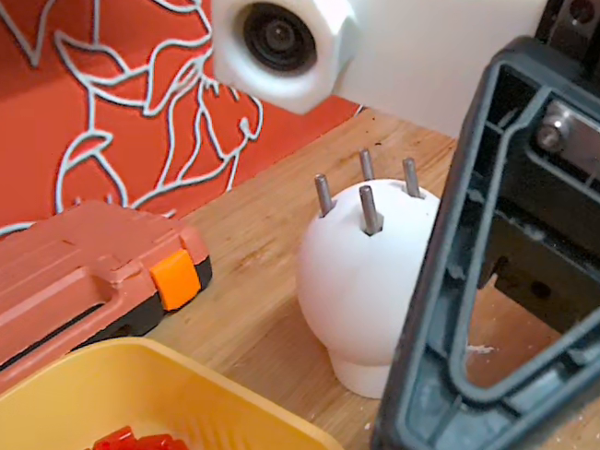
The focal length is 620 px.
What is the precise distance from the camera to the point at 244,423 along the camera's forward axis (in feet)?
1.174

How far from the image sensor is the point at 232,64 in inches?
7.21

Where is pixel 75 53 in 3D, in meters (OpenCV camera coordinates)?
(-0.222, -0.168, 0.702)

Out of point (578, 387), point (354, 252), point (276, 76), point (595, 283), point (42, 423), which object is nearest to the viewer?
point (578, 387)

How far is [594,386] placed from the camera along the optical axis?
100 millimetres

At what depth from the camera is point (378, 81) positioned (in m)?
0.174

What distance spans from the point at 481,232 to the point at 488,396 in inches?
1.15

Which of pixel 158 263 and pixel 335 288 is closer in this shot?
pixel 335 288

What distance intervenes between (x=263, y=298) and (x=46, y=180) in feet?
0.933

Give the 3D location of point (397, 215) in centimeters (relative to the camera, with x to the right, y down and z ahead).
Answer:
(6.3, -0.6, 37.9)

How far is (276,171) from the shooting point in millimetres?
788

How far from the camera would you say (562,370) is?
0.332 feet

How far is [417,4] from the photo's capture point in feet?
0.504

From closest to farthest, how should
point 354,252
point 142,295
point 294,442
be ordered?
point 294,442
point 354,252
point 142,295

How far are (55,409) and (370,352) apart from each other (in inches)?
7.75

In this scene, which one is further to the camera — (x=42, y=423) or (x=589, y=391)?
(x=42, y=423)

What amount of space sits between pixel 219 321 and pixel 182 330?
0.031 meters

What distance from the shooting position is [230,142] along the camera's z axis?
0.850 metres

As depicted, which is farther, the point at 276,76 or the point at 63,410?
the point at 63,410

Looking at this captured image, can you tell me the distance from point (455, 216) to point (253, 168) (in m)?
0.773

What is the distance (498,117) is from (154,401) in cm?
35.1

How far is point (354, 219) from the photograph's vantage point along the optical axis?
39.0 cm

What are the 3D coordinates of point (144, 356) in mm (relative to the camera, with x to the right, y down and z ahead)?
(-92, 77, 423)
